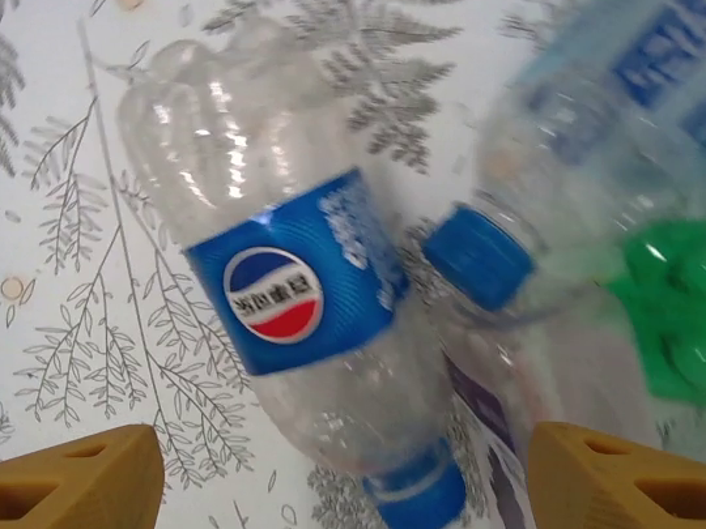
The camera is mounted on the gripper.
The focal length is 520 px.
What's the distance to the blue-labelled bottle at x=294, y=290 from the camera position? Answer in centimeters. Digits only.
12.9
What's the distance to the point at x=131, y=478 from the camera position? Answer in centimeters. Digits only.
8.2
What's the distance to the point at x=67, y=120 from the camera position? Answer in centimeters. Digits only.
17.0
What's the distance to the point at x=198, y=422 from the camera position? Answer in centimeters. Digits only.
18.6
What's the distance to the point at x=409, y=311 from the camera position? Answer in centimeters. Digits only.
14.8
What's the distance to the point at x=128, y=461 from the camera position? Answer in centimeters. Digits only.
8.0
